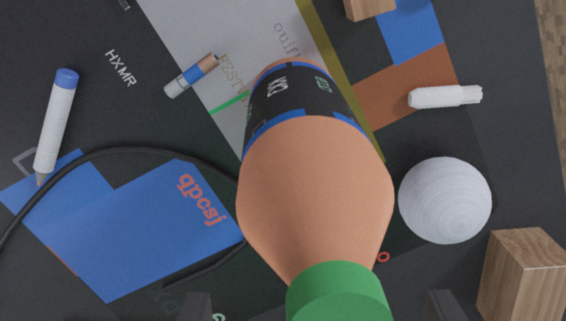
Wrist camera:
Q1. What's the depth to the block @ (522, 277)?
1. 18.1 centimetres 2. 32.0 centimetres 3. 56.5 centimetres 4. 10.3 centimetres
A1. 2. 32.0 centimetres

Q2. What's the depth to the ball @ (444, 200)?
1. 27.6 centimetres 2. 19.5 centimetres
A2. 1. 27.6 centimetres

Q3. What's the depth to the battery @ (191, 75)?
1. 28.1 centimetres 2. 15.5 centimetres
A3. 1. 28.1 centimetres

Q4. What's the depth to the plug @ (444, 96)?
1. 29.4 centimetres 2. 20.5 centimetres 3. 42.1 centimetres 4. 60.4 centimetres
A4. 1. 29.4 centimetres

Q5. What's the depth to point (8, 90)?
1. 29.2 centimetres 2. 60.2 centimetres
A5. 1. 29.2 centimetres

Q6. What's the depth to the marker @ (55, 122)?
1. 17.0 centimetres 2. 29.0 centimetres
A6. 2. 29.0 centimetres

